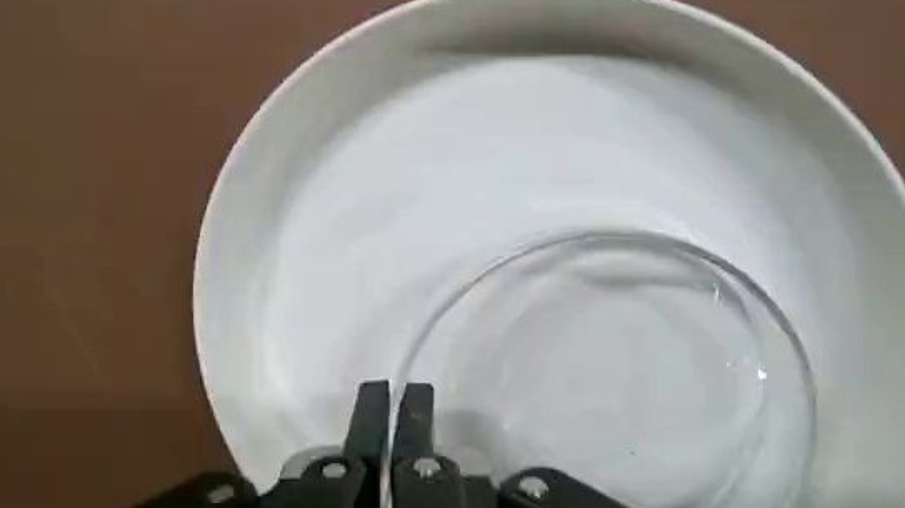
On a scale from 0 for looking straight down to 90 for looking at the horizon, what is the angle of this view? about 21°
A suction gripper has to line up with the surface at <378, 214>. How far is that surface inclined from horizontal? about 1°
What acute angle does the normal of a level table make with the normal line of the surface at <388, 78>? about 26°
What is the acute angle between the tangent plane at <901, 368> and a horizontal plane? about 25°
